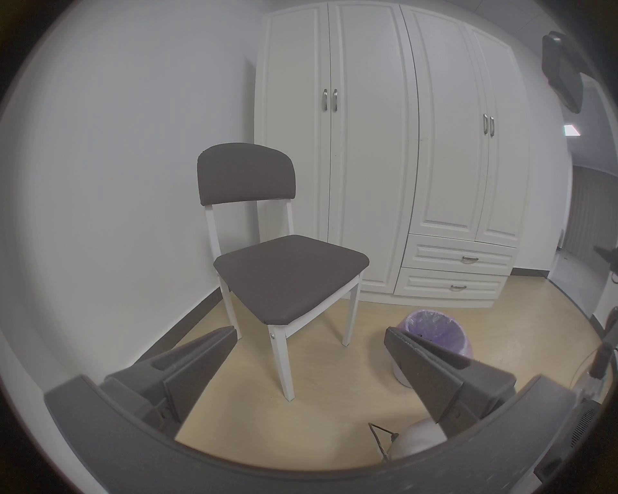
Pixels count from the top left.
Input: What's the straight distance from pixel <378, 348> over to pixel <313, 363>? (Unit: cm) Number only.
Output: 29.5
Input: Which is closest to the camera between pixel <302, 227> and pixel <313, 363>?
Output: pixel <313, 363>
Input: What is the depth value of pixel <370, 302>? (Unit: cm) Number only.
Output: 94.0
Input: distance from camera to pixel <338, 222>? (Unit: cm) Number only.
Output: 81.2
